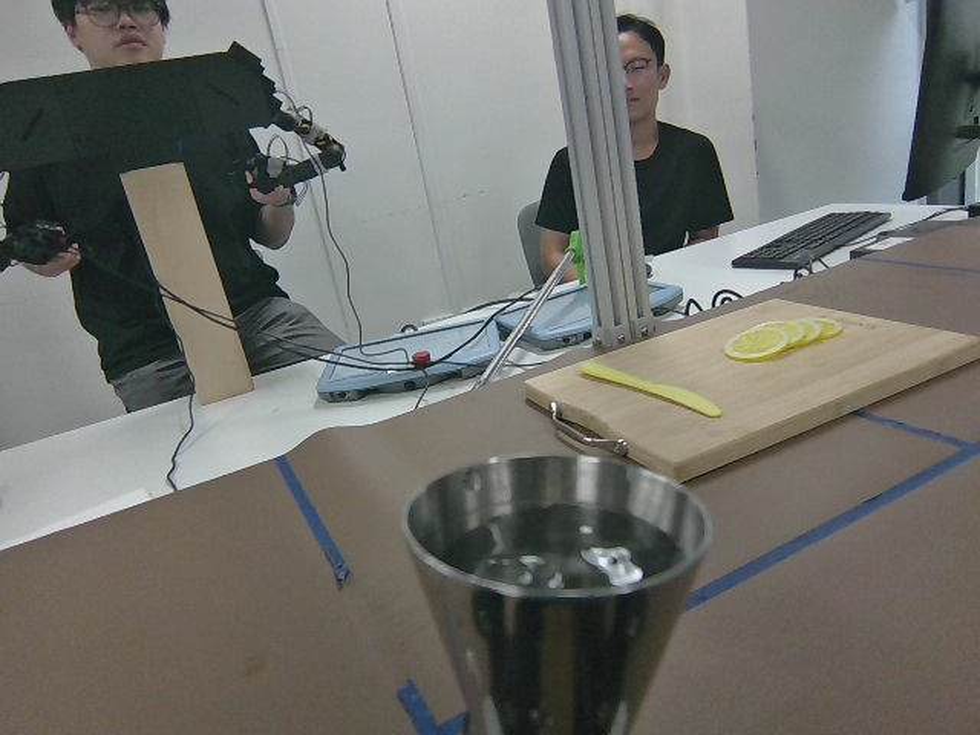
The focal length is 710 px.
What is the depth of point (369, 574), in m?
0.468
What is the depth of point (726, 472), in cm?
50.7
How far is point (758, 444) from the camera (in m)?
0.521
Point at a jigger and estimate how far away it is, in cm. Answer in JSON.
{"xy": [556, 562], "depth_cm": 14.9}
